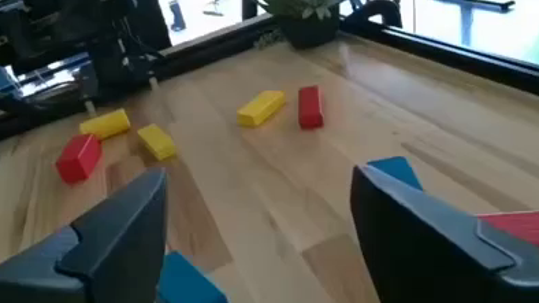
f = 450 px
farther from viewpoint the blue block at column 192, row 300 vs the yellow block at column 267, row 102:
the yellow block
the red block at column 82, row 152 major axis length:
6.5 centimetres
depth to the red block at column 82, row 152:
50.9 centimetres
